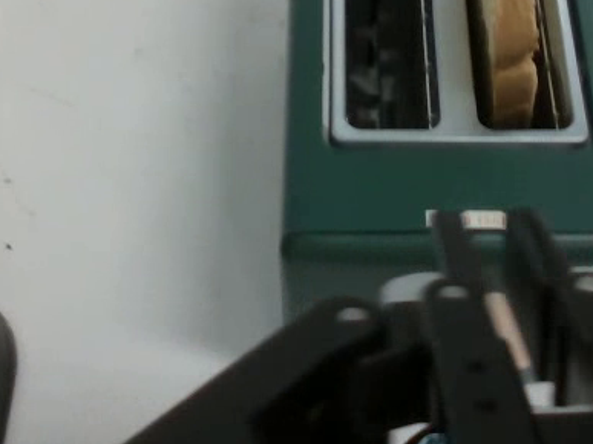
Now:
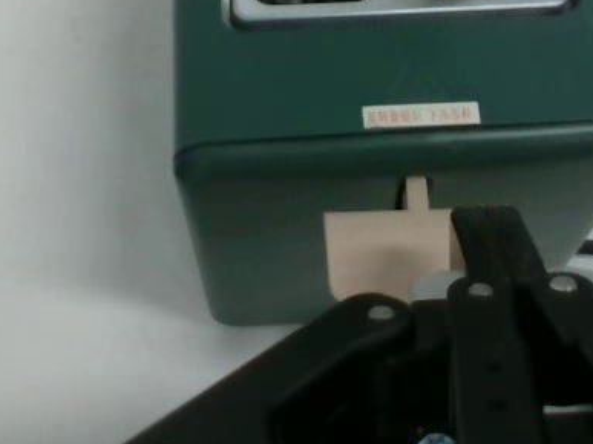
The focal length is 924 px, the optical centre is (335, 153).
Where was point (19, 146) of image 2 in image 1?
[137, 221]
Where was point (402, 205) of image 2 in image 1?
hidden
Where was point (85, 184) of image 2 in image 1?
[188, 256]
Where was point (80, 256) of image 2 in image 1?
[182, 315]
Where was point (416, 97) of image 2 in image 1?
[468, 206]
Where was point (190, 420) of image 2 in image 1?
on the gripper
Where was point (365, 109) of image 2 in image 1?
[427, 212]
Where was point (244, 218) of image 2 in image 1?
[330, 290]
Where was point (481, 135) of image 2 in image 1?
hidden
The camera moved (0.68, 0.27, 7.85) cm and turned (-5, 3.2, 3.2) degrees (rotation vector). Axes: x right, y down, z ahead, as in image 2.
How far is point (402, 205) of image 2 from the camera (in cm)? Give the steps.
Match in image 1: hidden, so can't triangulate
Depth by eye ≈ 25.6 cm
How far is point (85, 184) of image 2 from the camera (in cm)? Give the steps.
Match in image 1: (188, 256)
Lens distortion: small
Without the rotation = (188, 256) rotated by (5, -3.2, -3.2) degrees = (139, 185)
Shift in x = 139 - 85 = 54 px
Pixels from centre = 139 - 335 = -196 px
Depth = (focal length * move right - pixels from centre * move ahead) / shift = (924 * 0.68 - (-196) * 7.85) / 54 = (628.32 - (-1538.6)) / 54 = 2166.92 / 54 = 40.1 cm
